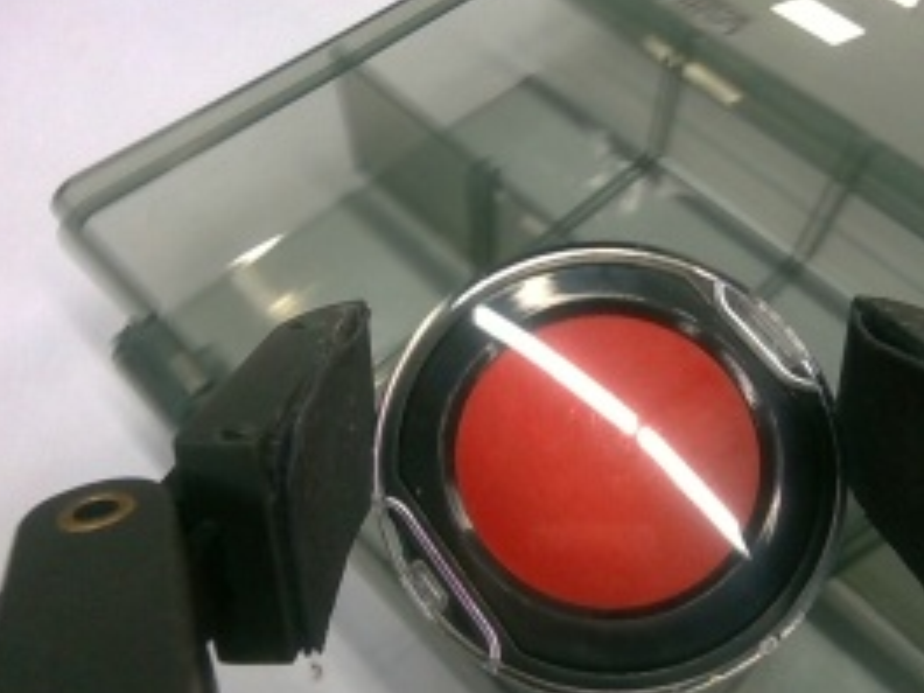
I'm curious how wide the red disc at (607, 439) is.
3.5 centimetres

